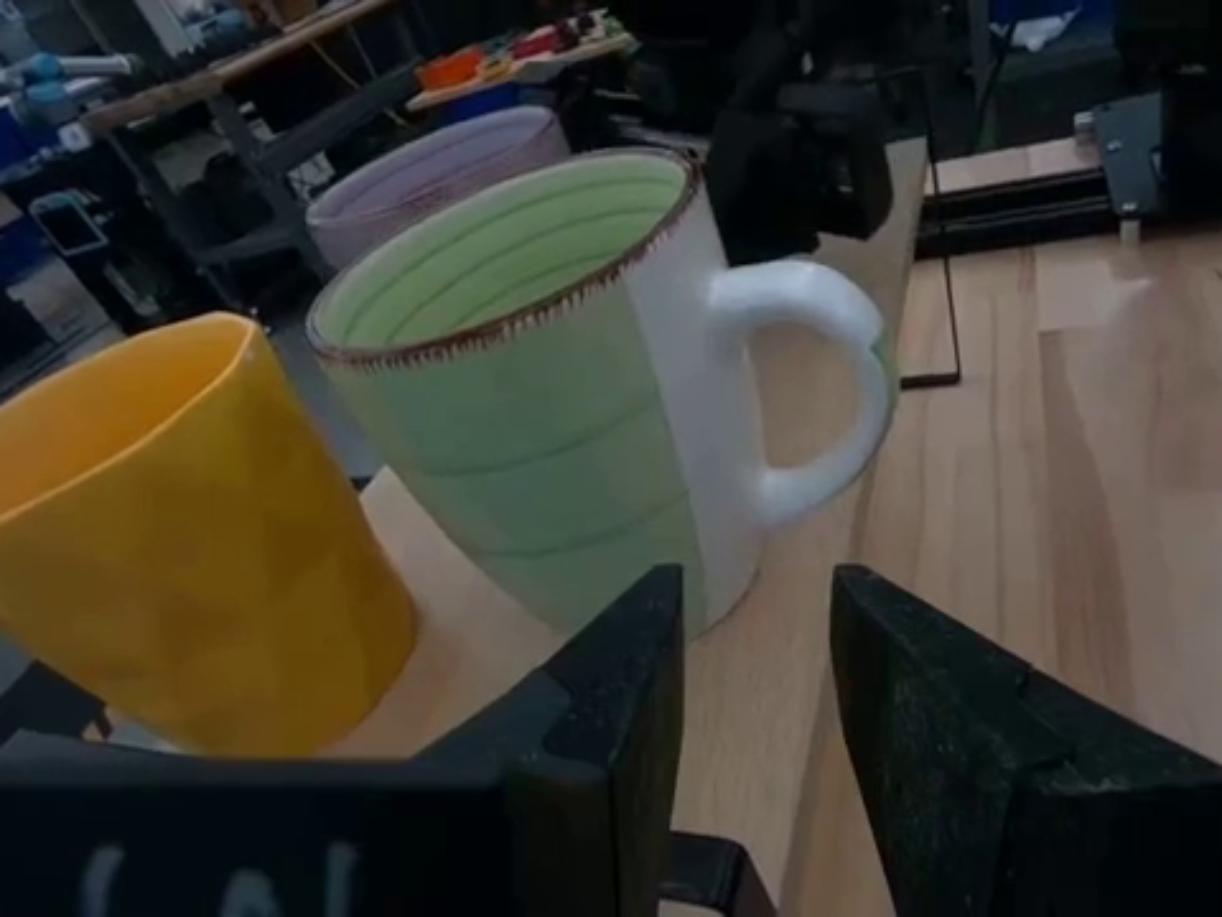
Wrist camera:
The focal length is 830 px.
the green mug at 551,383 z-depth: 14.6 centimetres.
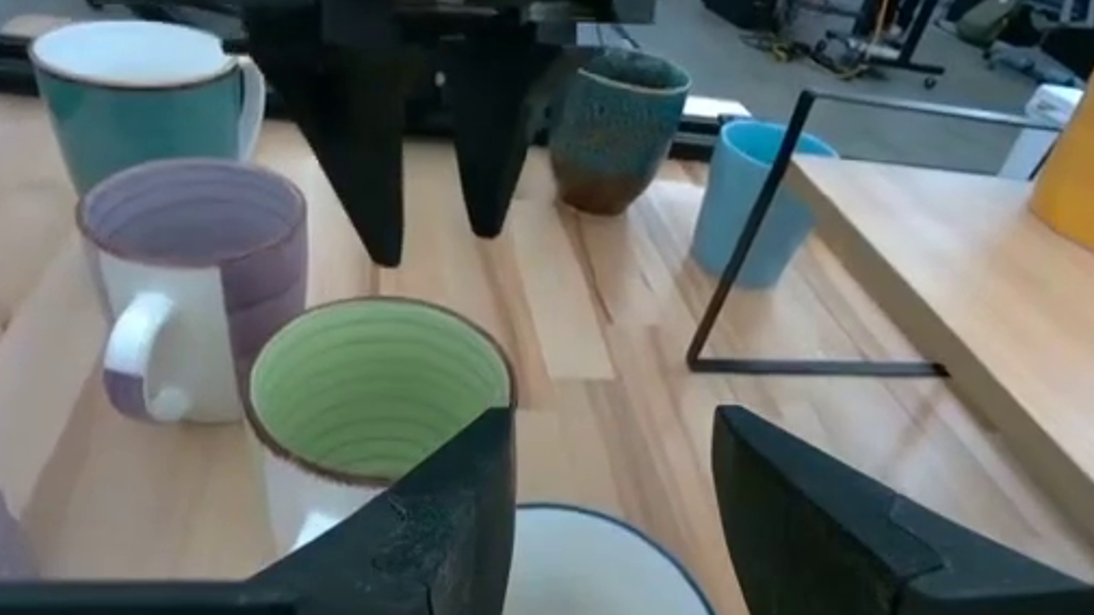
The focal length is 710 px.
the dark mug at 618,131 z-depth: 50.5 centimetres.
